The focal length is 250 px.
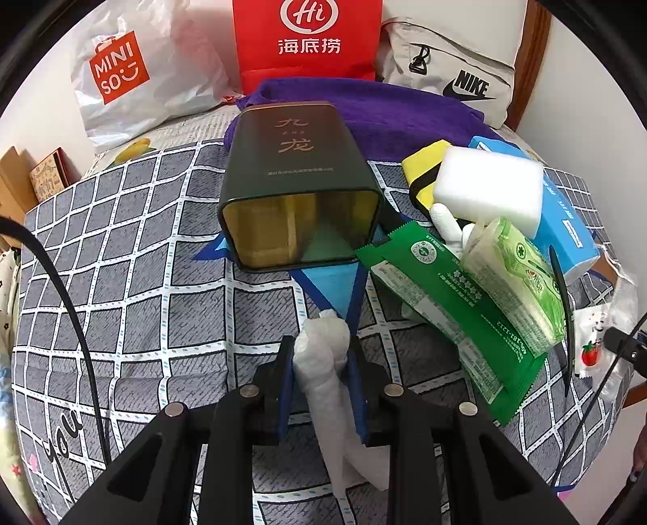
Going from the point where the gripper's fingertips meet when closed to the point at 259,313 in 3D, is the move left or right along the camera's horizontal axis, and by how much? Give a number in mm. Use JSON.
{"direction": "left", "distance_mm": 34}

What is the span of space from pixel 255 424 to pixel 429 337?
104 millimetres

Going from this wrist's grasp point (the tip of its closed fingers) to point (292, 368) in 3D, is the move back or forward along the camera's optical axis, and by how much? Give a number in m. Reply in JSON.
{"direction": "back", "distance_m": 0.034}

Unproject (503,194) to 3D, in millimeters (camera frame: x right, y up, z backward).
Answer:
(119, 56, -122)

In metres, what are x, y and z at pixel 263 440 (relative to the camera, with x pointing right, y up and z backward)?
(-0.017, -0.048, -0.063)

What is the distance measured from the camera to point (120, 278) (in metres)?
0.141

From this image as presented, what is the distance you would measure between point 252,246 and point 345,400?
0.093 metres

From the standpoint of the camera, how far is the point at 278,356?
9.7cm

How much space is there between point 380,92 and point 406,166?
0.236 m

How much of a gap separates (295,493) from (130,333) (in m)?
0.132

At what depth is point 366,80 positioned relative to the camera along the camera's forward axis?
295mm

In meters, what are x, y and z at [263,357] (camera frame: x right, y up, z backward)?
(-0.029, -0.040, -0.122)

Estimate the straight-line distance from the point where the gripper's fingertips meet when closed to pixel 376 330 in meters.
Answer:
0.032

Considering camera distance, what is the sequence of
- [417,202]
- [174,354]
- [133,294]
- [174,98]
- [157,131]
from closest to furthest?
[174,354] → [133,294] → [417,202] → [174,98] → [157,131]

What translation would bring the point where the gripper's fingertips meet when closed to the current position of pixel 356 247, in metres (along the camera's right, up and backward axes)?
(0.022, 0.055, -0.016)

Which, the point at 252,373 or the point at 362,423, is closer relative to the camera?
the point at 362,423

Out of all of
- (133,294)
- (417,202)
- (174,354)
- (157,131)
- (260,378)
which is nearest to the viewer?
(260,378)

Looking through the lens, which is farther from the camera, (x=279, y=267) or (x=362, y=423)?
(x=279, y=267)

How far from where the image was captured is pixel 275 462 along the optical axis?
3.53 inches

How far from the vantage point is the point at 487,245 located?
4.03 inches

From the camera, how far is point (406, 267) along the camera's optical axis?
0.132 m

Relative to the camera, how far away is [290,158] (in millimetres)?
114

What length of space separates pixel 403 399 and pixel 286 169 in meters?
0.109

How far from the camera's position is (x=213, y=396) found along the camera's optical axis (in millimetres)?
101

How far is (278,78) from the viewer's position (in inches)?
11.06

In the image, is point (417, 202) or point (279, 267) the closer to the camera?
point (279, 267)

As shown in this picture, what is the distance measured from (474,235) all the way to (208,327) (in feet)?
0.504
